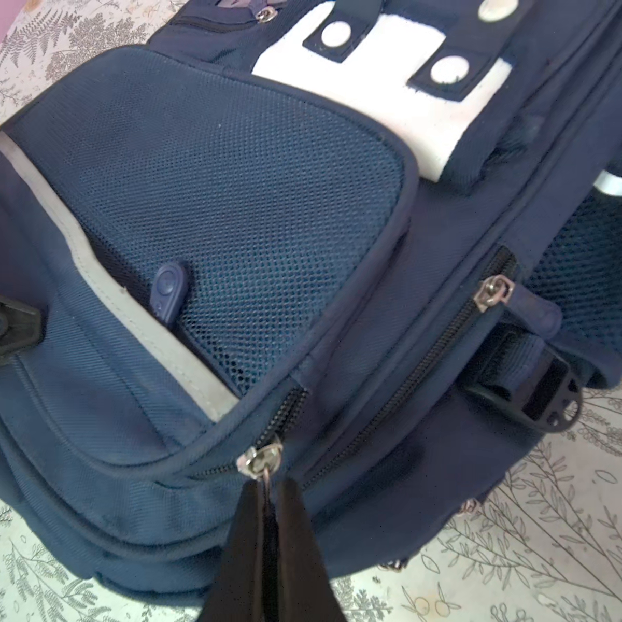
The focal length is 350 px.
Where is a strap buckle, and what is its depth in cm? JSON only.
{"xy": [518, 377], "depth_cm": 12.5}
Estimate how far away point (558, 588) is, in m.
0.155
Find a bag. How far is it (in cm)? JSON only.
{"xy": [294, 210], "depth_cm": 11.7}
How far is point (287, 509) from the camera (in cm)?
7.9
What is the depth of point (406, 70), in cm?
12.9
